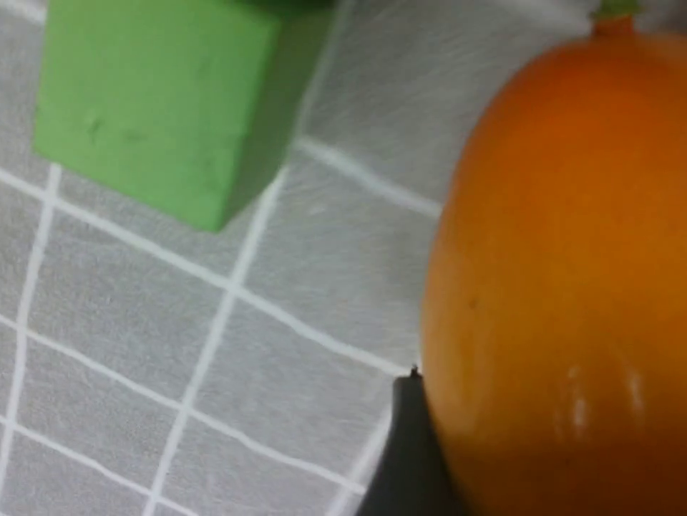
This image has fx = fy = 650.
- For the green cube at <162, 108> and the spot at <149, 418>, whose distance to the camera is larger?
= spot at <149, 418>
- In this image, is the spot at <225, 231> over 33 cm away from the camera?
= No.
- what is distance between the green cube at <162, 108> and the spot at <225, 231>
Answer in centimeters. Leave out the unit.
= 5.1
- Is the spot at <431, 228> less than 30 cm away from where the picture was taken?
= Yes.
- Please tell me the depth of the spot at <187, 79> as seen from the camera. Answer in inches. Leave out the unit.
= 3.7
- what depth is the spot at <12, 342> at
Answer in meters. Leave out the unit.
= 0.179
